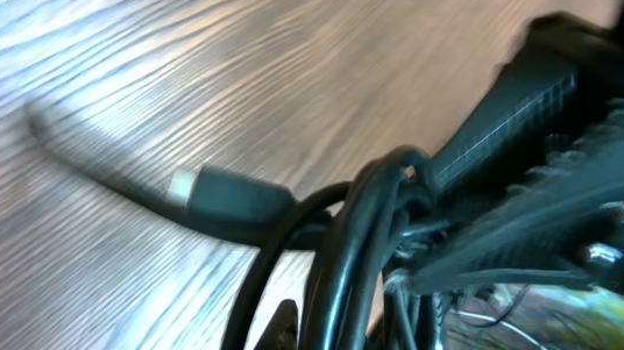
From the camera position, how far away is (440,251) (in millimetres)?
106

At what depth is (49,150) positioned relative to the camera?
0.215 metres

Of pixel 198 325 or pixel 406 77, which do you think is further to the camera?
pixel 406 77

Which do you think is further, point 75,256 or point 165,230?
point 165,230

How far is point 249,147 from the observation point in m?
0.287

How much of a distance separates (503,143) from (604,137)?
0.103ft

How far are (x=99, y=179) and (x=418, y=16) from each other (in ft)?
1.064

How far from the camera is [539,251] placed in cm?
11.3

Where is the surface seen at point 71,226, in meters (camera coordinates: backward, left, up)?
(-0.224, 0.141, -0.030)

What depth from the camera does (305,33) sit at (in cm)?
30.7

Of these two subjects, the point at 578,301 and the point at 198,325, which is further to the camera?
the point at 578,301

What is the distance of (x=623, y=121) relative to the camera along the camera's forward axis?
4.13 inches

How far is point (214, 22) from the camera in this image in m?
0.264

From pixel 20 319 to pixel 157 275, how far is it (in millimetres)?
75

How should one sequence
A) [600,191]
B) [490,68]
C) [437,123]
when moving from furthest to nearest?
1. [490,68]
2. [437,123]
3. [600,191]

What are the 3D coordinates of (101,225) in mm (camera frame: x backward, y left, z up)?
(-233, 129, -31)

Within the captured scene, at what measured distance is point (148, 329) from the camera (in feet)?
0.832

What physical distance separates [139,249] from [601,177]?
0.805ft

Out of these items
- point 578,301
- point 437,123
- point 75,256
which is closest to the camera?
point 75,256

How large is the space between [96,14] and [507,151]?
23.0cm

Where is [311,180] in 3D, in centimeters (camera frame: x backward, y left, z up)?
(-32.2, 0.0, -0.5)

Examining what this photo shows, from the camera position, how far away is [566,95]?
0.412 ft

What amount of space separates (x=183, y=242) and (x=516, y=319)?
1.706 metres
